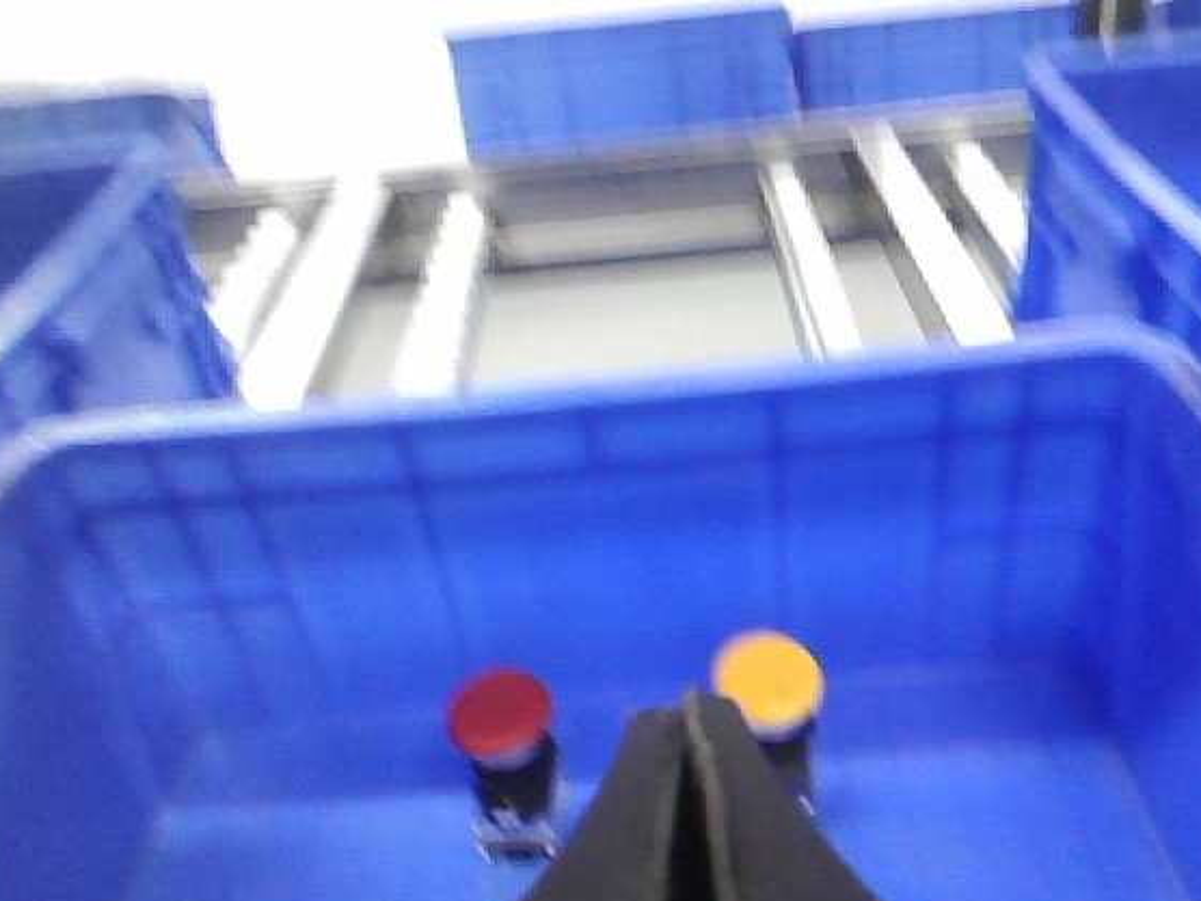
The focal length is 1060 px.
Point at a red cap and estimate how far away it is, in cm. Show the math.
Position in the image: (502, 711)
Edges: (452, 738), (547, 690)
Apparent span = √((547 - 452)² + (738 - 690)²) = 106 px
Real span ≈ 3.7 cm
Distance from the camera = focal length × real span / apparent span = 1060 × 3.7 / 106 = 37.0 cm
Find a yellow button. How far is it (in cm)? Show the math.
Position in the image: (770, 675)
Edges: (730, 639), (810, 718)
Apparent span = √((810 - 730)² + (718 - 639)²) = 112 px
Real span ≈ 4.2 cm
Distance from the camera = focal length × real span / apparent span = 1060 × 4.2 / 112 = 39.8 cm
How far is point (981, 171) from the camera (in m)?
0.993
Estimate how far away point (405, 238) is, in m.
1.033
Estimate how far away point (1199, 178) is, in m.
0.698
